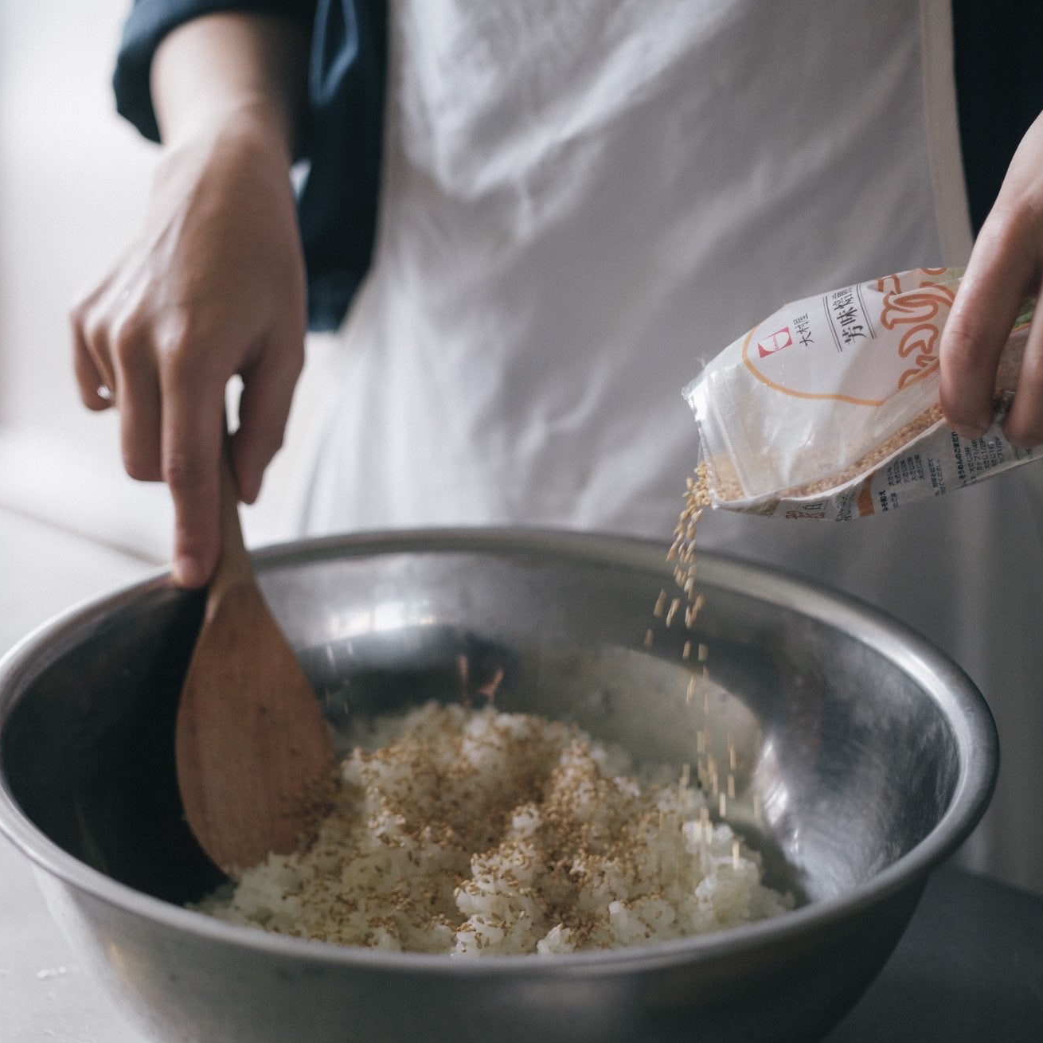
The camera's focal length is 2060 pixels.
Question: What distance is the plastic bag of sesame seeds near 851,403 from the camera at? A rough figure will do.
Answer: 0.68 metres

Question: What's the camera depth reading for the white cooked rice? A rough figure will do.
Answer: 0.76 metres

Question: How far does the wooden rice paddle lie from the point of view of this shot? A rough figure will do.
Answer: 0.81 metres

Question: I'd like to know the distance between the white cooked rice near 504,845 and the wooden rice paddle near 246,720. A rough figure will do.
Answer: 0.12 metres

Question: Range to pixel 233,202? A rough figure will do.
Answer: 0.85 metres

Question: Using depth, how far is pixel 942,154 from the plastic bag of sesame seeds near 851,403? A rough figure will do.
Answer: 0.19 metres

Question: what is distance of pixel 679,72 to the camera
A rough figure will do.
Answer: 0.85 metres

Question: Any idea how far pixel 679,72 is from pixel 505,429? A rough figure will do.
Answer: 0.19 metres

